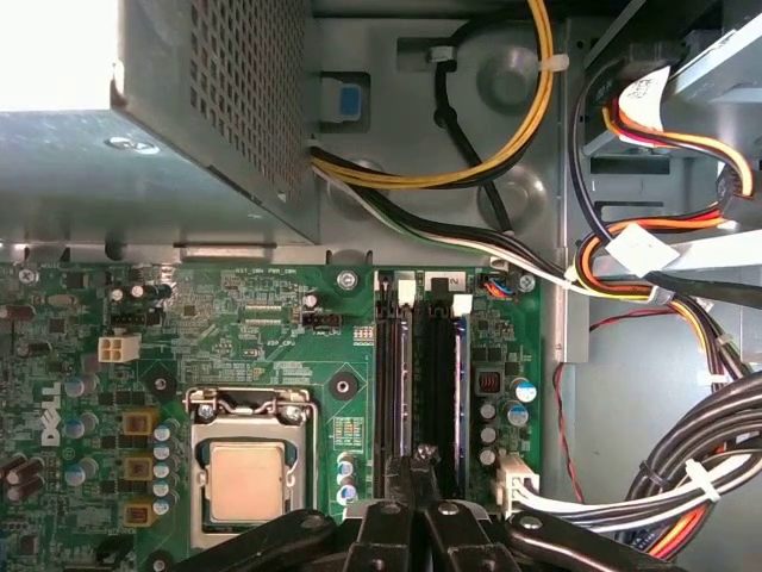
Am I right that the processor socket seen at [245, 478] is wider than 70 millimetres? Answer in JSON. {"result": false}
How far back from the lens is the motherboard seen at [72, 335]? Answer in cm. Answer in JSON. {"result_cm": 19.4}
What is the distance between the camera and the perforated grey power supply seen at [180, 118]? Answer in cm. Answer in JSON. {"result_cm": 6.7}
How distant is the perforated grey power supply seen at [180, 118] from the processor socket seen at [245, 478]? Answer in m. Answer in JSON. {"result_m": 0.157}
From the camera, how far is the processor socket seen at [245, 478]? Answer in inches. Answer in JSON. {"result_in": 7.4}
